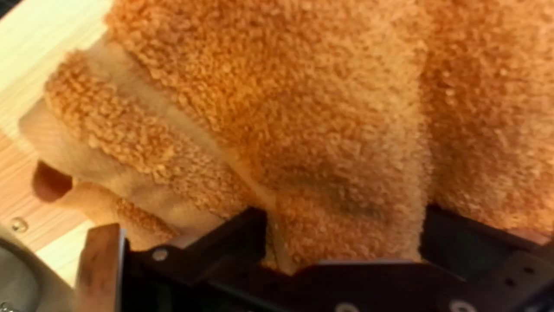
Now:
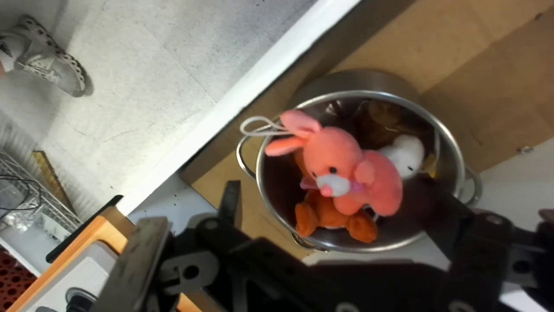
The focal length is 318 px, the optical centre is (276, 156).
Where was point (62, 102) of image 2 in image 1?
out of view
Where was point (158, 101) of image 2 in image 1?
out of view
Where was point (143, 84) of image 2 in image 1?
out of view
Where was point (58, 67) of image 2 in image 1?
out of view
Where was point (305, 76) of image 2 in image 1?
out of view
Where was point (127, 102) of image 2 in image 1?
out of view
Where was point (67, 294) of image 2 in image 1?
out of view
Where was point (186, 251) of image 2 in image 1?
on the gripper
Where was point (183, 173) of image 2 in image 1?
out of view
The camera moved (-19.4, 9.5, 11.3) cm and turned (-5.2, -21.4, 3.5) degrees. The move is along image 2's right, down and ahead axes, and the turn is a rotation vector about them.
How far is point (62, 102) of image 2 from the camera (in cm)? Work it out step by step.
Match in image 1: out of view, so can't triangulate
Depth ≈ 100.2 cm
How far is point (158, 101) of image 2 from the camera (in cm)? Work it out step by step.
Match in image 1: out of view, so can't triangulate
Depth ≈ 89.0 cm
